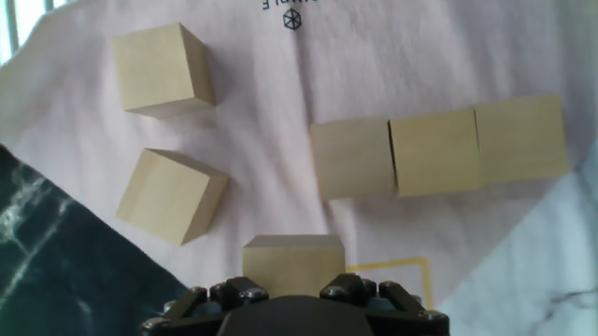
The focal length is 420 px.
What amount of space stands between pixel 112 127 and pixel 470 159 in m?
0.316

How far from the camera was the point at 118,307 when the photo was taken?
39.8cm

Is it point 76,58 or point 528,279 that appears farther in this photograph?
point 76,58

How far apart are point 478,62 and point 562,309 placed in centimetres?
22.4

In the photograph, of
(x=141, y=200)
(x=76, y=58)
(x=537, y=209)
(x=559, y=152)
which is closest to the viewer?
(x=559, y=152)

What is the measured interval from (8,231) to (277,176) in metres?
0.267

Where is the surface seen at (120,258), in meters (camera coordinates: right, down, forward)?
(-0.171, 0.088, 0.398)

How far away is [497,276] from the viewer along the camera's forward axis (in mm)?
367

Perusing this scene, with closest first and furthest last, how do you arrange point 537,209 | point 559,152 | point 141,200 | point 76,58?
point 559,152, point 141,200, point 537,209, point 76,58

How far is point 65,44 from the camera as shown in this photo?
0.389 meters

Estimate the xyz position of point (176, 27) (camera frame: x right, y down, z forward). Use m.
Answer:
(-0.099, -0.108, 0.333)

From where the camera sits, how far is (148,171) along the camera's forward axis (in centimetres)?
33.5

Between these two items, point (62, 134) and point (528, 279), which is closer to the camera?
point (528, 279)

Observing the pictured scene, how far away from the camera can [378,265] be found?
375 mm

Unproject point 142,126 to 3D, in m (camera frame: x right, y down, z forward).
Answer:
(-0.149, -0.035, 0.396)

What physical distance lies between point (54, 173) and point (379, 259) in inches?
12.40

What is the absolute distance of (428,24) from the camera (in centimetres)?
37.0

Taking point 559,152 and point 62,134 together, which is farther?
point 62,134

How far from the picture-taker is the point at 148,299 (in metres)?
0.396

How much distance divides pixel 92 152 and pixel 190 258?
0.445ft

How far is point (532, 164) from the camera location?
308 millimetres

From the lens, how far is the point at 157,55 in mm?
335

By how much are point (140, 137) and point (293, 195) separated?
6.05 inches
